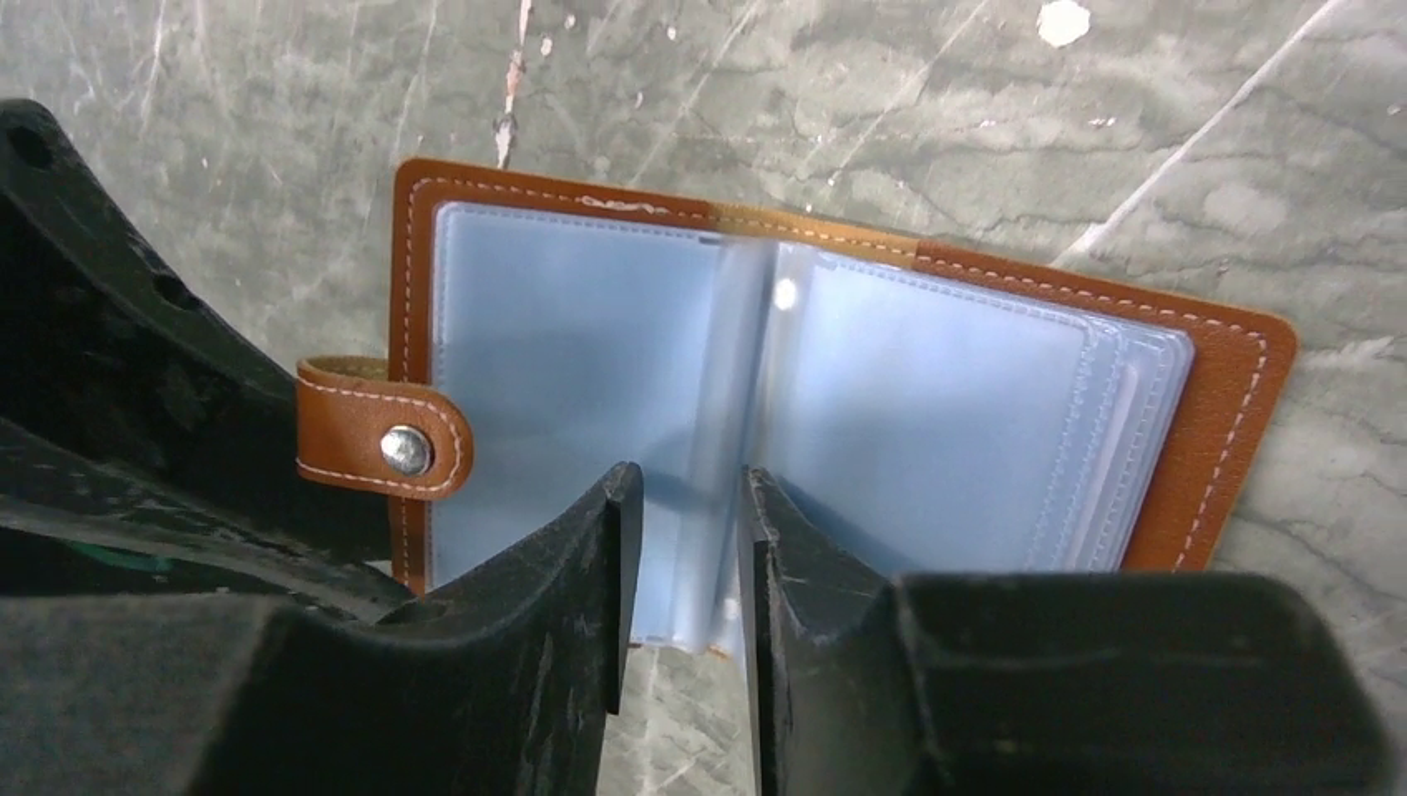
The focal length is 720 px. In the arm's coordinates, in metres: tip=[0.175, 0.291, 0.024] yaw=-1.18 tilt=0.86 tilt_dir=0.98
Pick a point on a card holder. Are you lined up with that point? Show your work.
Card holder: at (999, 410)
Going straight down, the gripper lands at: (696, 481)
Error right in the picture ≈ 0.059 m
Error up in the picture ≈ 0.021 m
Picture right, in the arm's axes = (cos(yaw), sin(yaw)) = (cos(-1.18), sin(-1.18)) = (0.381, -0.925)
Picture up, in the arm's axes = (-sin(yaw), cos(yaw)) = (0.925, 0.381)
Move = error right × picture right + error up × picture up = 0.059 × (0.381, -0.925) + 0.021 × (0.925, 0.381) = (0.042, -0.047) m
Target = tip + move = (0.175, 0.291) + (0.042, -0.047) = (0.217, 0.244) m
Length of the move = √(0.042² + (-0.047)²) = 0.063 m
Lined up (within 0.02 m)? 0.063 ≥ 0.02, so no
